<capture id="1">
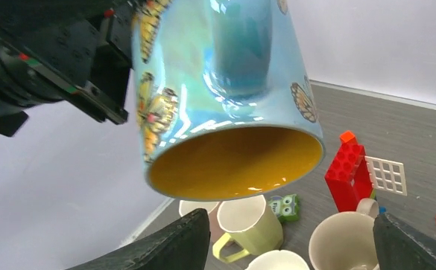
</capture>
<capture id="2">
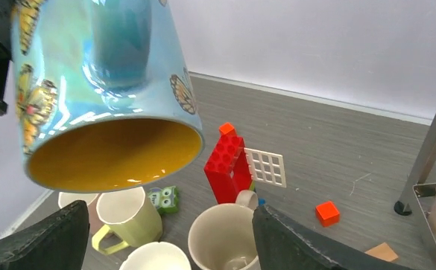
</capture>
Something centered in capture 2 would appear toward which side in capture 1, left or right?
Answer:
right
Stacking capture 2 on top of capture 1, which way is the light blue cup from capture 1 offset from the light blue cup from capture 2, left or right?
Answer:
right
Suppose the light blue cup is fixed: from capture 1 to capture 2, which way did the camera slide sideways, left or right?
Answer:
right
